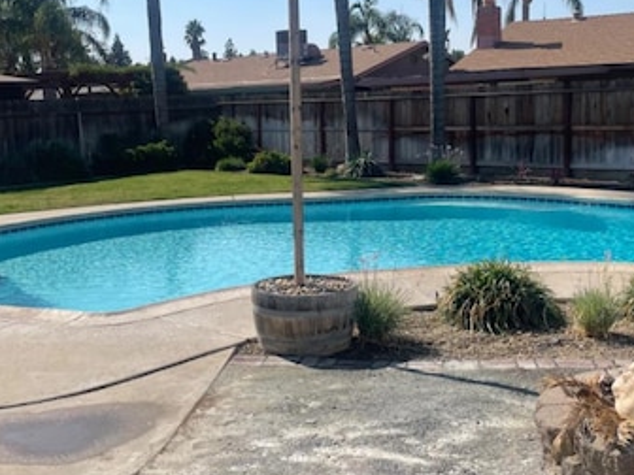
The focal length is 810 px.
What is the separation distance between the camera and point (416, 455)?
459 cm

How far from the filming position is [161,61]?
79.7 ft

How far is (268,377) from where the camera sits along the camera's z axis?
238 inches

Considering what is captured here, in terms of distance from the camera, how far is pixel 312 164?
22407mm

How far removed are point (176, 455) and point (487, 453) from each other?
1.78 metres

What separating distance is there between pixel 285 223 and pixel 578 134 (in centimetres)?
800

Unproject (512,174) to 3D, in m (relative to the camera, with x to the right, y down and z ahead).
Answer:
(5.03, -1.63, 20.59)

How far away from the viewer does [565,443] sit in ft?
13.0

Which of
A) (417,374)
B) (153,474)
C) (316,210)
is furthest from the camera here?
(316,210)

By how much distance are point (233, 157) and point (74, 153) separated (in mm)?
4421

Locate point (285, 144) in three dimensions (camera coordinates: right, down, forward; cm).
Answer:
(-94, -286, 2476)

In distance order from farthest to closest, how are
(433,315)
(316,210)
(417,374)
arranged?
1. (316,210)
2. (433,315)
3. (417,374)

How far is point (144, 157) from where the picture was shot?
944 inches

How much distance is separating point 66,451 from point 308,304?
7.17 feet

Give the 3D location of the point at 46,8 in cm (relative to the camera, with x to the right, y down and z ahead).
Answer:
(-1039, -884, 3151)

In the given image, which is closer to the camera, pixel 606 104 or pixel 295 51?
pixel 295 51

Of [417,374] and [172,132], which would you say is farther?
[172,132]

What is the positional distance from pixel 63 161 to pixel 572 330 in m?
18.6

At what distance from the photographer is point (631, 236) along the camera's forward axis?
13.8 m

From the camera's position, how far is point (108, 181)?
2184 cm

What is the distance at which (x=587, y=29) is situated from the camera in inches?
931

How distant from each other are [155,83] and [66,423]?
20460 millimetres

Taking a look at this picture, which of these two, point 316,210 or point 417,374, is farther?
point 316,210
